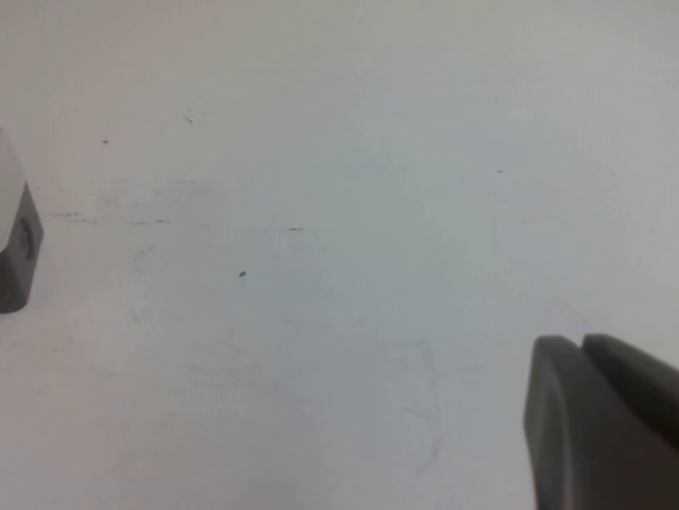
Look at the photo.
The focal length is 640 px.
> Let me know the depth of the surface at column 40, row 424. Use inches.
10.4 inches
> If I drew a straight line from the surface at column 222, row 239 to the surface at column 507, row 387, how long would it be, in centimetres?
17.0 centimetres
